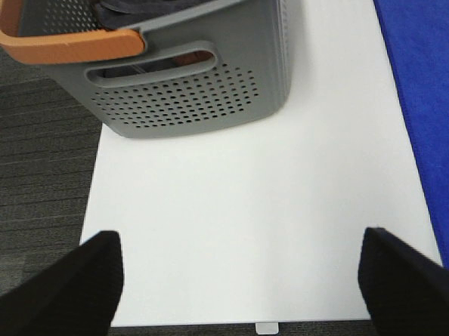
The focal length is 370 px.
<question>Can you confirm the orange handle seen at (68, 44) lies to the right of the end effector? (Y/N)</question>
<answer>N</answer>
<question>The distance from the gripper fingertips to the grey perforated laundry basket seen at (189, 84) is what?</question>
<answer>10.4 in</answer>
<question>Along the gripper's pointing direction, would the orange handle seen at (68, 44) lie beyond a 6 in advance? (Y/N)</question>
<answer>Y</answer>
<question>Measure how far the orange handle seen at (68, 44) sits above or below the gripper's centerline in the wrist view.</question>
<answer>Up by 2.0 in</answer>
